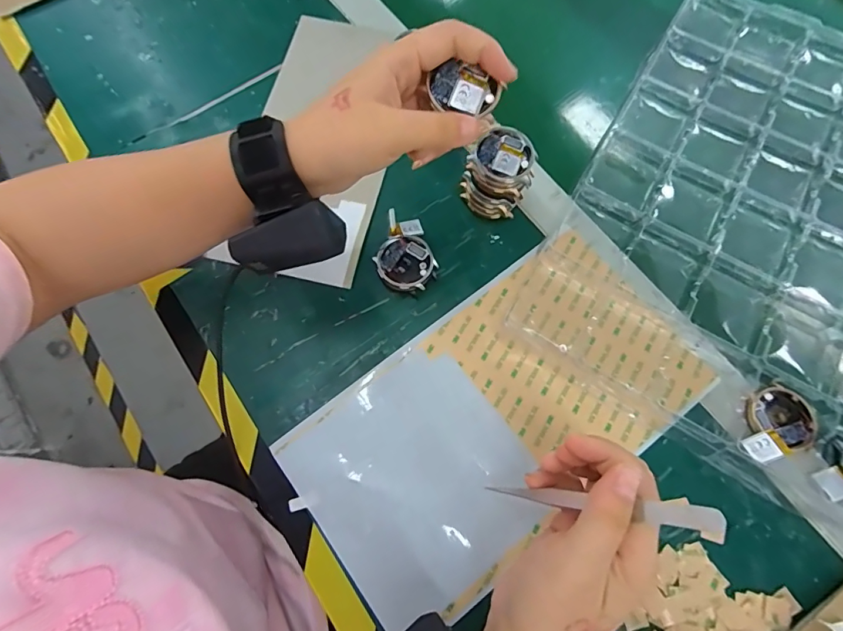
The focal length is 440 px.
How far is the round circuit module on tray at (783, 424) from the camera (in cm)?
31.2
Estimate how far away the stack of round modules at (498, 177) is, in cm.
35.5
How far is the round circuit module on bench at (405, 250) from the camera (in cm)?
36.1
